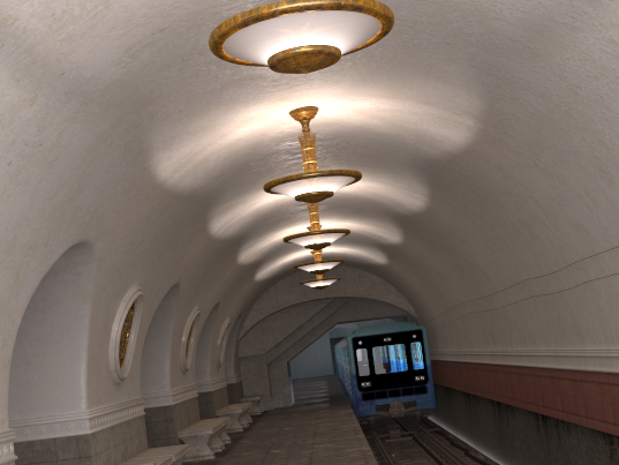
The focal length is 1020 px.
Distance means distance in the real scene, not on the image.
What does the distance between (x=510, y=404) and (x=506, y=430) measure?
56.5 inches

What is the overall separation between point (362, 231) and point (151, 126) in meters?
12.3

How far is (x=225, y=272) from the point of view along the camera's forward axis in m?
19.6

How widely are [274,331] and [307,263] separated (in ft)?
36.2

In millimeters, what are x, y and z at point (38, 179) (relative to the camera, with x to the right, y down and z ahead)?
(-1998, -391, 7490)

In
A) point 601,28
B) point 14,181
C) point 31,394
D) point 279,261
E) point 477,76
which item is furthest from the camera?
point 279,261

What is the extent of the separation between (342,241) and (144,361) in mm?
7459

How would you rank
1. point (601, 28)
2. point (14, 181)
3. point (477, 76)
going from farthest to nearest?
point (477, 76) > point (14, 181) > point (601, 28)

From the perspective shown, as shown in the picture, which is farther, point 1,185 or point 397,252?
point 397,252

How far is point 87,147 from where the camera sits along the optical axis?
7958 mm

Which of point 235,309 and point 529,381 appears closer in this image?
point 529,381

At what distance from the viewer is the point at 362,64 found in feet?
29.4

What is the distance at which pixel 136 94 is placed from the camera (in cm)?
783

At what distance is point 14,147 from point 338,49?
96.8 inches

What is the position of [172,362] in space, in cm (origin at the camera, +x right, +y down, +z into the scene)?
(-232, 220, 1709)

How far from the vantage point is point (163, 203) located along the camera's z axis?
11379mm

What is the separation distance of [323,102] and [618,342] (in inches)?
151

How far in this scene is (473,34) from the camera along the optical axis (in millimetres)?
7713

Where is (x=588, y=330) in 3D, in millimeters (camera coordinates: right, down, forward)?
(3098, 1096, 11492)

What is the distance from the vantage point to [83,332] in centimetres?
1083

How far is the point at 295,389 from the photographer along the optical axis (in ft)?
153

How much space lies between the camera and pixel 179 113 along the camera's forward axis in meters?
8.96

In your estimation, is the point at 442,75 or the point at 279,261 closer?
the point at 442,75
